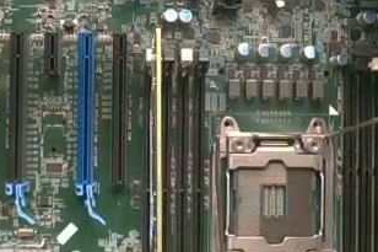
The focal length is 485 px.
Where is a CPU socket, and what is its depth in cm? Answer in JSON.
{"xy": [272, 204], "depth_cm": 29.6}
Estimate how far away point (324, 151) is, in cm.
29.8
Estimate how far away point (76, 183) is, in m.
0.287
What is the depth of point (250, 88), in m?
0.294
